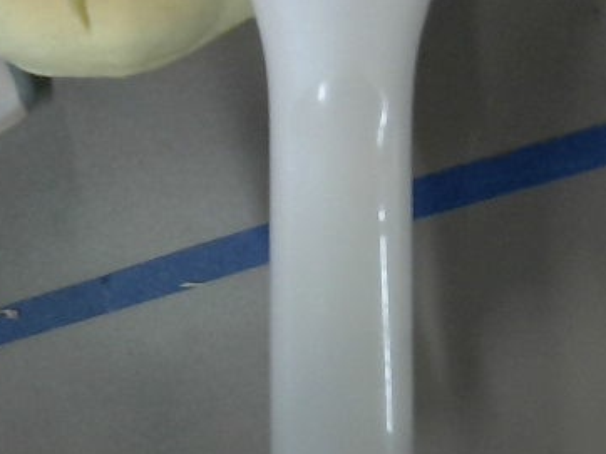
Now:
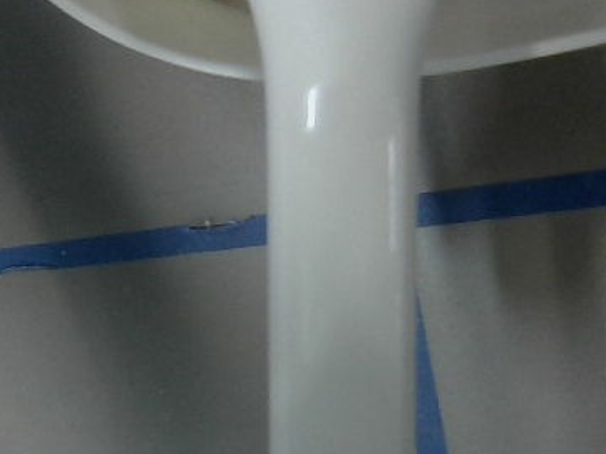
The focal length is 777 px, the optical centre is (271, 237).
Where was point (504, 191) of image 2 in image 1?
out of view
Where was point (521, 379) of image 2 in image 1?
out of view
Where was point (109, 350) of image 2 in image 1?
out of view
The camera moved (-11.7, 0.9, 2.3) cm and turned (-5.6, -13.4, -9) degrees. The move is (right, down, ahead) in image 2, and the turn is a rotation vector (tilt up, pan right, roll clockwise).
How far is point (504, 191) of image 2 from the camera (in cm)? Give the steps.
Same point in image 1: out of view, so can't triangulate
Estimated depth: about 20.8 cm
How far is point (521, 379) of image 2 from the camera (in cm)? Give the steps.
Same point in image 1: out of view, so can't triangulate
Estimated depth: about 22.4 cm
